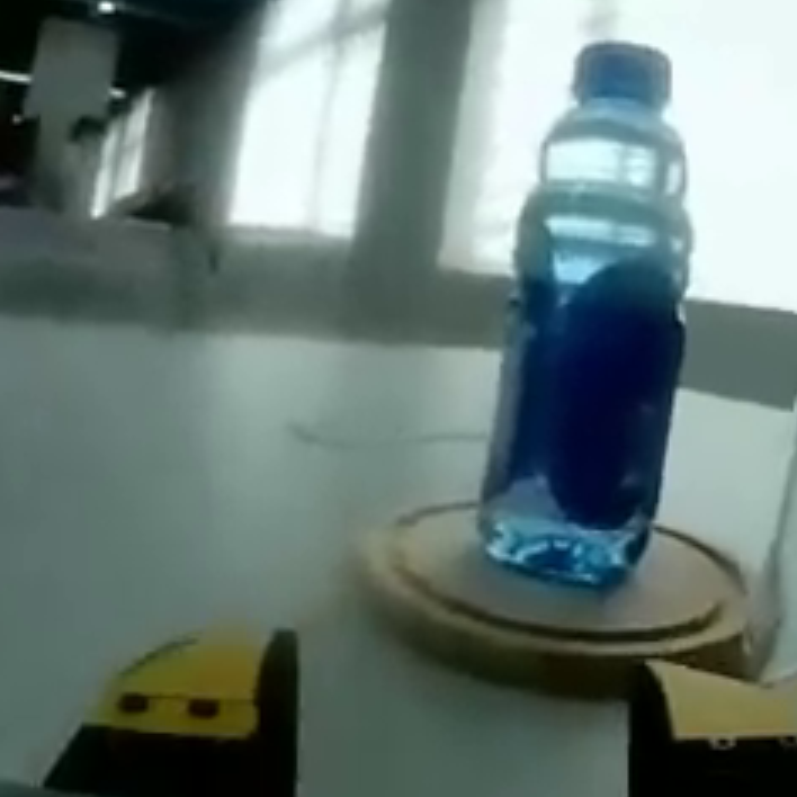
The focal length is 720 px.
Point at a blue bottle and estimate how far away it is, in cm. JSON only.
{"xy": [599, 234], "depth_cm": 25.1}
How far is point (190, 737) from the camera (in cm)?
7.8
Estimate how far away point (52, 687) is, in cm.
16.9
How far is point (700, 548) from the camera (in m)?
0.334
